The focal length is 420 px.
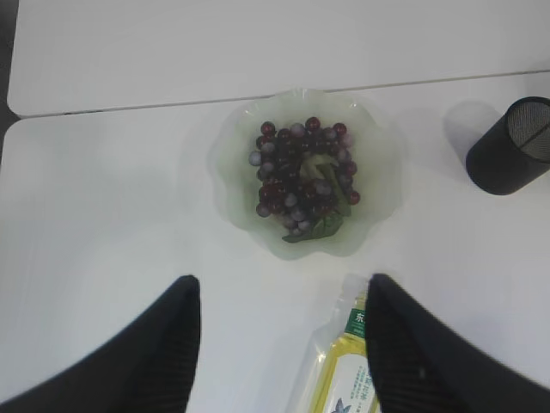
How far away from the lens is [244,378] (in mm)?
474

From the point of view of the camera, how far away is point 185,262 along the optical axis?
518 mm

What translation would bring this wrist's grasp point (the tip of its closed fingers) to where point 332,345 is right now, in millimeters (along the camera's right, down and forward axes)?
(58, 132, 333)

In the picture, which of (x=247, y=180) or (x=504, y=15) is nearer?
(x=247, y=180)

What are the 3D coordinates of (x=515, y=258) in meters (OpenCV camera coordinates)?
(0.292, 0.081, 0.521)

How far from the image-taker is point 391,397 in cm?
9.8

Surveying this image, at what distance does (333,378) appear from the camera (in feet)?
1.379

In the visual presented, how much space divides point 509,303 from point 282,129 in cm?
33.9

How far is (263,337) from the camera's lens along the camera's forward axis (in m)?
0.488

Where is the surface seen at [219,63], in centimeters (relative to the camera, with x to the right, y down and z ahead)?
(-8.2, -18.9, 62.2)

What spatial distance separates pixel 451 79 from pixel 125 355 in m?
0.634

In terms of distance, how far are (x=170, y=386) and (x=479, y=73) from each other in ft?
2.130

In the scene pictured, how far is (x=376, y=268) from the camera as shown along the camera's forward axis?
1.693 feet

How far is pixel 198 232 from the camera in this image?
0.532 meters

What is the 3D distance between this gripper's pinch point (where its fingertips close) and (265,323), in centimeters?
39.2

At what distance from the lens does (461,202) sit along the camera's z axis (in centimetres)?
54.6

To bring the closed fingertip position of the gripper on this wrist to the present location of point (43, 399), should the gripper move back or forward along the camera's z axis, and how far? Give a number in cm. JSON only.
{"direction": "back", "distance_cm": 5.6}

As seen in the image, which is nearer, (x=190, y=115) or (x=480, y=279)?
(x=480, y=279)

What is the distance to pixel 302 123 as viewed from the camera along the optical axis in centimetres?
55.1

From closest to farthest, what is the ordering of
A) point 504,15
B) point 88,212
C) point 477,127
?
point 88,212 → point 477,127 → point 504,15

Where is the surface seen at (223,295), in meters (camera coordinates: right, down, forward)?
(-0.062, 0.123, 0.505)

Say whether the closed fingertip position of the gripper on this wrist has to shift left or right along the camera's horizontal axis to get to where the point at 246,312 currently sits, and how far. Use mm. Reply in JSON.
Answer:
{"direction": "left", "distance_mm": 37}

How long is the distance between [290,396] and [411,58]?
0.486m

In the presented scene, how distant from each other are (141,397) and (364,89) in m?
0.584

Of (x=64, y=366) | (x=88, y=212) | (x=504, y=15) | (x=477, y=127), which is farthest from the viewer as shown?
(x=504, y=15)

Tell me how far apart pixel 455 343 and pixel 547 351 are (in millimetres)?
508

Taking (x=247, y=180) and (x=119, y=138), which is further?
(x=119, y=138)
